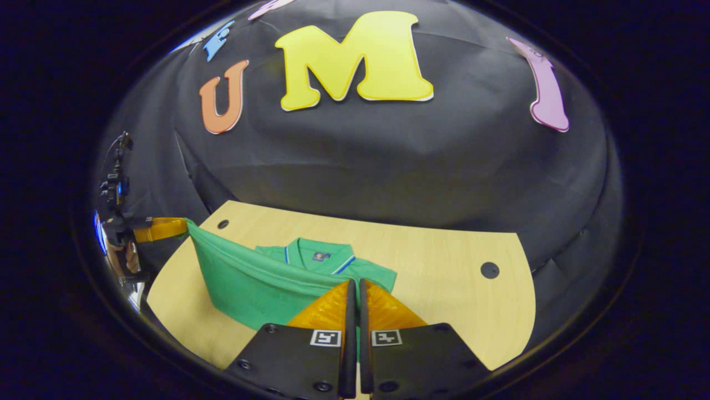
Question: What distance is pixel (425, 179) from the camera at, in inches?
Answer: 14.7 in

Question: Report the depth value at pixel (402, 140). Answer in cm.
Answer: 33.3 cm

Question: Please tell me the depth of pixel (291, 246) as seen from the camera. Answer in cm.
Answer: 42.3 cm

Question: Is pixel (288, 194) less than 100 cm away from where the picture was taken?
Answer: yes

